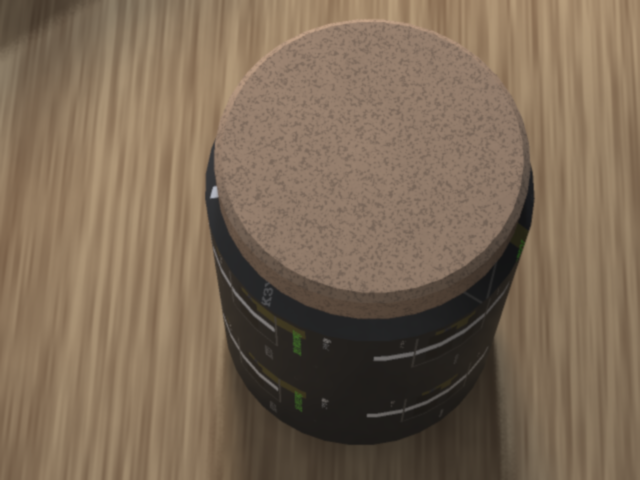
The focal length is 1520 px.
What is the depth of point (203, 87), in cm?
53.0
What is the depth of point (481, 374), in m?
0.489
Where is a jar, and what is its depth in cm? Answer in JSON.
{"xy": [366, 226], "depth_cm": 37.5}
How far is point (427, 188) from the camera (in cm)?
37.9
